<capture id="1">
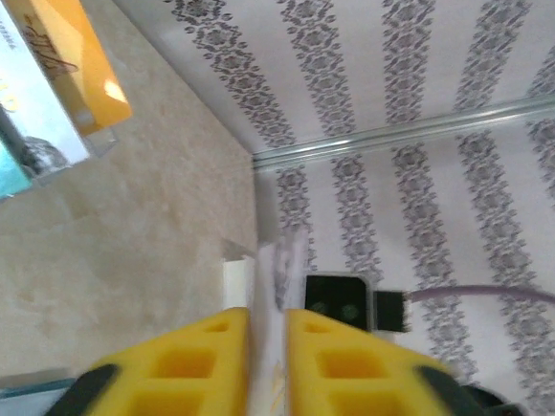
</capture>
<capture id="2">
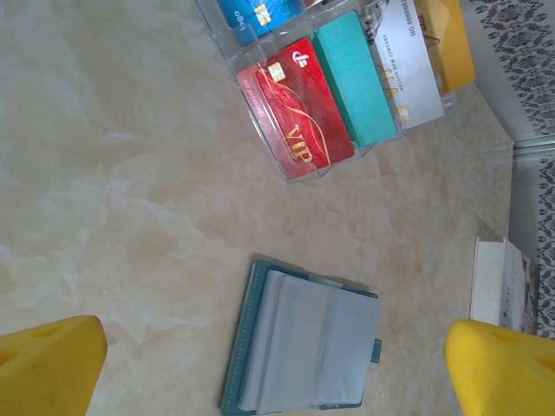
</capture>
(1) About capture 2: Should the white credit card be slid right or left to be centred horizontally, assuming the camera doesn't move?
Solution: left
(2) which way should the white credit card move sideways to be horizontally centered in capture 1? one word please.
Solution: right
